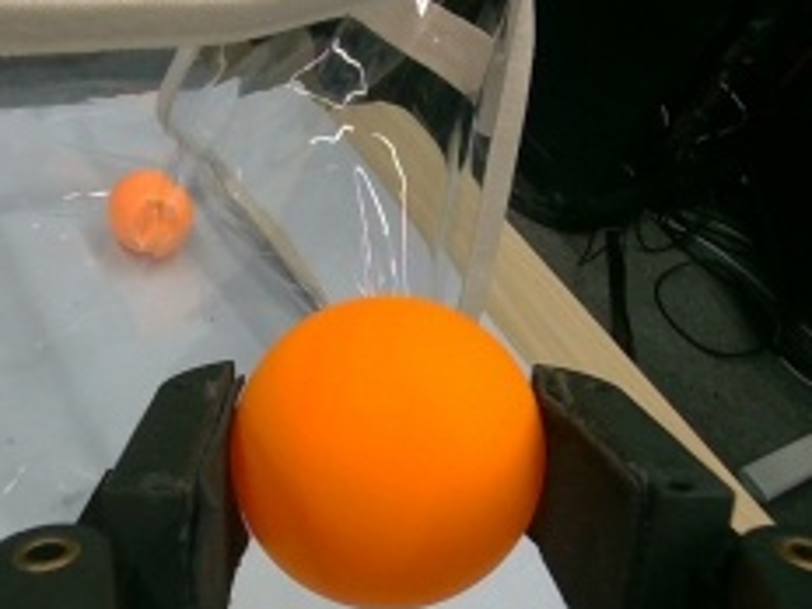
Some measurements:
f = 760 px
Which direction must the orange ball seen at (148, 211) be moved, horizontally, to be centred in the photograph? Right
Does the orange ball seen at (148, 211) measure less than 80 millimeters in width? Yes
